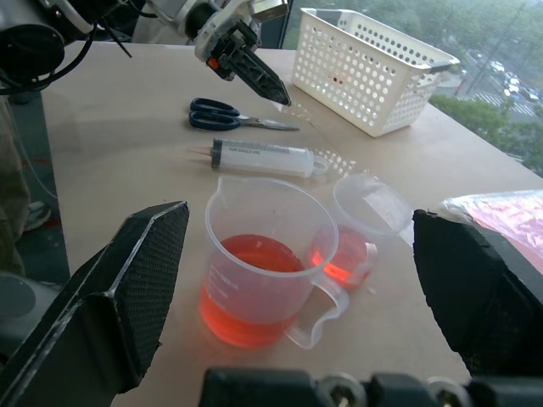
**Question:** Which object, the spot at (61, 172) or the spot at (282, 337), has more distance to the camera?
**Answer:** the spot at (61, 172)

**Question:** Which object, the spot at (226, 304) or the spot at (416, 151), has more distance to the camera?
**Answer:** the spot at (416, 151)

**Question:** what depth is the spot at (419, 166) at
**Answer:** around 20.1 inches

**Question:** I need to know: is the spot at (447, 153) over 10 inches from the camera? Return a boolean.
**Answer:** true

